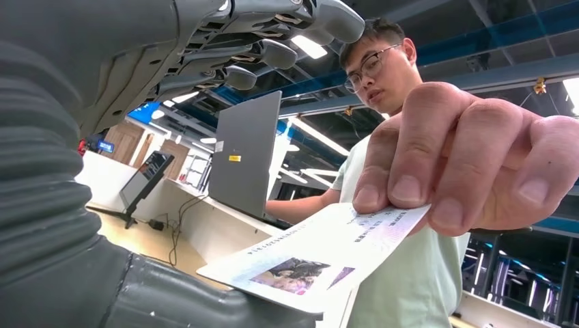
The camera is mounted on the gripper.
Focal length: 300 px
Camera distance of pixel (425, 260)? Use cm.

64.1 centimeters

